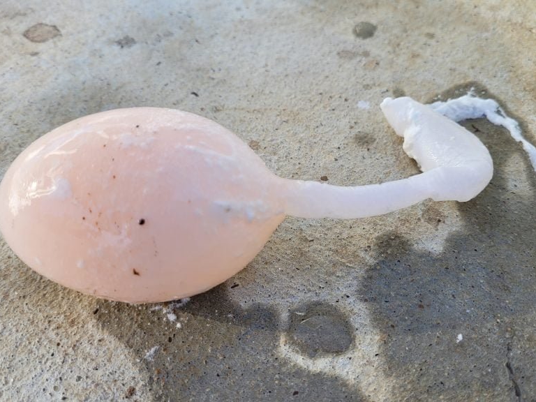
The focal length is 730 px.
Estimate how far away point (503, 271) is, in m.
0.179
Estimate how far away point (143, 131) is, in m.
0.156
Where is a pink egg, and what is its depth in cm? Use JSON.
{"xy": [192, 197], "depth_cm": 15.1}
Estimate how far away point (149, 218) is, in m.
0.148
